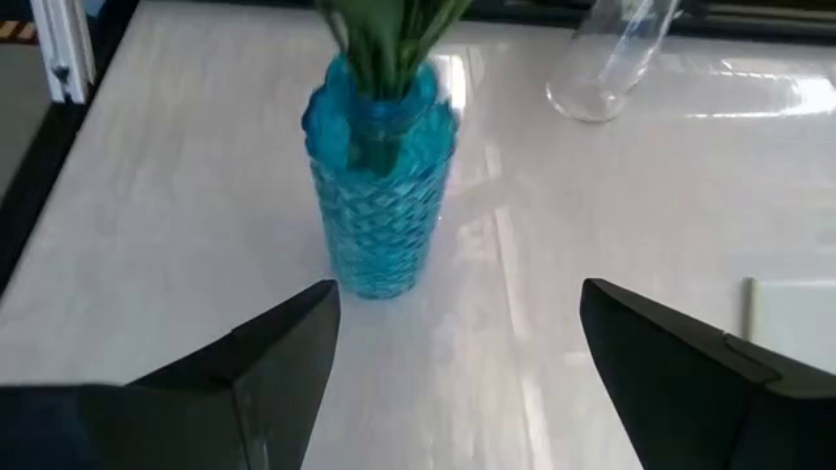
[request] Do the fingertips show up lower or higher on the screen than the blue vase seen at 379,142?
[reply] Lower.
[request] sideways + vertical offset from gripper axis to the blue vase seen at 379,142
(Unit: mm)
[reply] Left by 23mm; up by 33mm.
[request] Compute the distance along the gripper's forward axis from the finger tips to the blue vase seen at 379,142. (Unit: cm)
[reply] 4.8cm.
